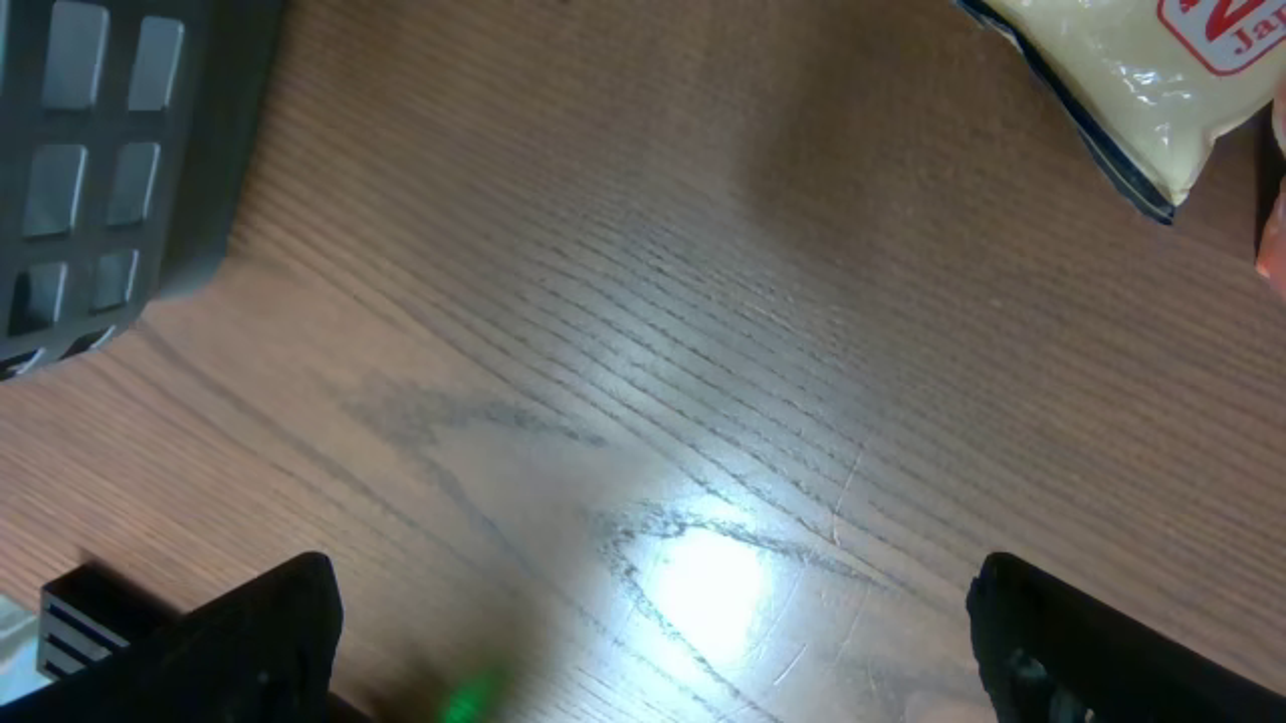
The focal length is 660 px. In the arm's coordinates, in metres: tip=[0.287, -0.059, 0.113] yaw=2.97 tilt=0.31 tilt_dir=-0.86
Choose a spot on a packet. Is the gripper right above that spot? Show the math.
Packet: pixel (1158, 69)
Going straight down, the gripper lands at: (737, 369)
Offset right in the picture ~ 0.087 m
Offset up in the picture ~ 0.083 m
Picture right, in the arm's axes = (cos(yaw), sin(yaw)) = (cos(2.97), sin(2.97)) = (-0.985, 0.171)
Picture up, in the arm's axes = (-sin(yaw), cos(yaw)) = (-0.171, -0.985)
Move = offset right * picture right + offset up * picture up = 0.087 * (-0.985, 0.171) + 0.083 * (-0.171, -0.985) = (-0.100, -0.067) m
Goal = tip + move = (0.287, -0.059) + (-0.100, -0.067) = (0.187, -0.126) m
Distance to move = sqrt((-0.100)**2 + (-0.067)**2) = 0.120 m
Lined up (within 0.02 m)? 0.120 >= 0.02, so no
